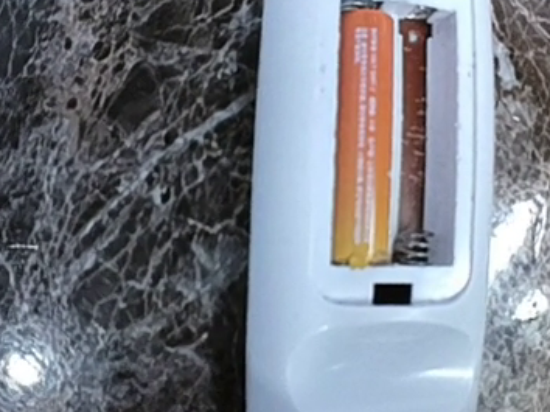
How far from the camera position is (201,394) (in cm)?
10.2

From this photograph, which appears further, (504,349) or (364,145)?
(504,349)

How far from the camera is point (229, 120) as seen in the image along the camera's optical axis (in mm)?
103

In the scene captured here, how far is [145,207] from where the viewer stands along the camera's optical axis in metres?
0.10

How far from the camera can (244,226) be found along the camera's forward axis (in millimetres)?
103

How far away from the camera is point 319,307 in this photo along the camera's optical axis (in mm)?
86

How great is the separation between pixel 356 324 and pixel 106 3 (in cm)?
7.9

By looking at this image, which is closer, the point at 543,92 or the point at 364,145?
the point at 364,145

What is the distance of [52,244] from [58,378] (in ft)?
0.09

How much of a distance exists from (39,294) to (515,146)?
0.344ft

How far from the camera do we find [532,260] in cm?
10.9

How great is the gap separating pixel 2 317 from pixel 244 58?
7.2cm

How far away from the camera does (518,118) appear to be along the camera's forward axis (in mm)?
109

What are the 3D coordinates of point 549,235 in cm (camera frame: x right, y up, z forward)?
(6.2, -0.7, 10.9)

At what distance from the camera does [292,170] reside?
3.37 inches

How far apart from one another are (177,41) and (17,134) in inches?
1.48

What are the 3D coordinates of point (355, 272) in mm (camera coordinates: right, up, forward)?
(13, -11, 86)

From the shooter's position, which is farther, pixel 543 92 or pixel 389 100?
pixel 543 92

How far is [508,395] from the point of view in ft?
0.36

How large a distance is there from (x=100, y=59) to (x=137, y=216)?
3.2cm

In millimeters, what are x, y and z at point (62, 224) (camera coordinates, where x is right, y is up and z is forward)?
(-42, -4, 100)
